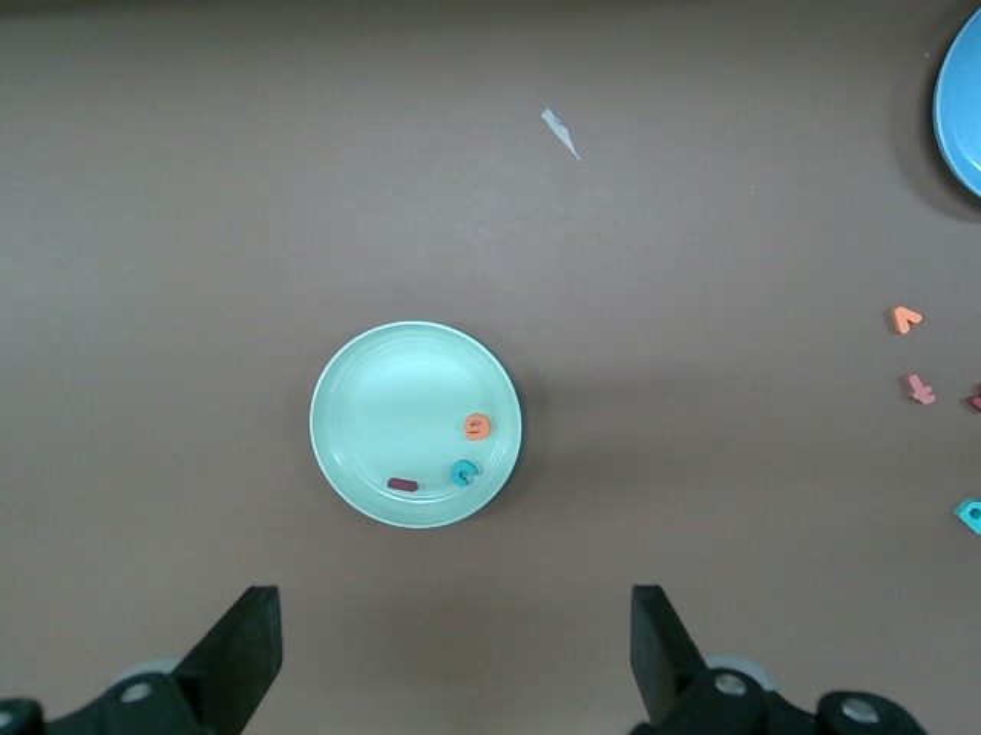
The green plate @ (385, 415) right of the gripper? No
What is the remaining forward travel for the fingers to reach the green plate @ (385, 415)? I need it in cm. Around 41.3 cm
